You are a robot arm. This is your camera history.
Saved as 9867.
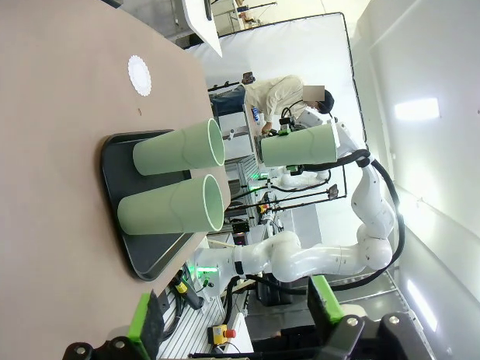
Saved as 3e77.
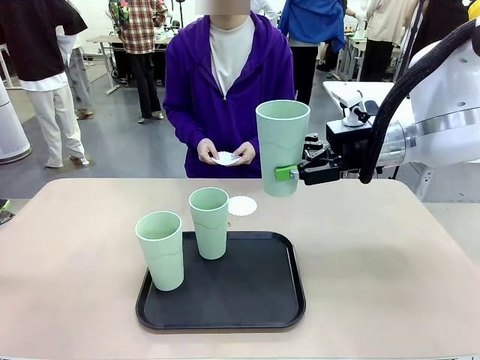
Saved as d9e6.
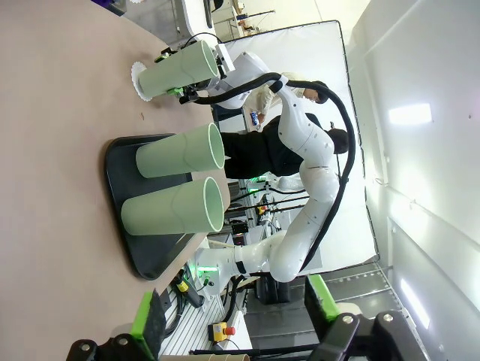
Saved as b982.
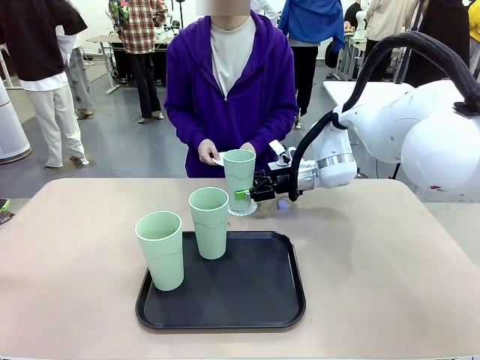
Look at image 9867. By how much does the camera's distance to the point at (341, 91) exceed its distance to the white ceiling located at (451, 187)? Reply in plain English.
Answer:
Estimated 85 cm.
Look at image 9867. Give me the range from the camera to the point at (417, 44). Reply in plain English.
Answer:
The camera is 237 cm from the point at (417, 44).
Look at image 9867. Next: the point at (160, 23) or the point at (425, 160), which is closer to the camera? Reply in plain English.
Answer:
That would be the point at (160, 23).
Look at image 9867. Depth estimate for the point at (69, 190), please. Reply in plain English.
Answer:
Somewhere near 32 cm.
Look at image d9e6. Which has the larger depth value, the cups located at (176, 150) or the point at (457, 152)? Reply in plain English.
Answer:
It's the point at (457, 152).
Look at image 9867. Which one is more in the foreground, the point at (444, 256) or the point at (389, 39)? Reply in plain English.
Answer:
The point at (444, 256), by the look of it.
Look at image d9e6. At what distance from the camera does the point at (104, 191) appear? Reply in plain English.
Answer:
Looks like 39 cm.
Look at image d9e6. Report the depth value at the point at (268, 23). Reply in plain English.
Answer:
I'd say 320 cm.
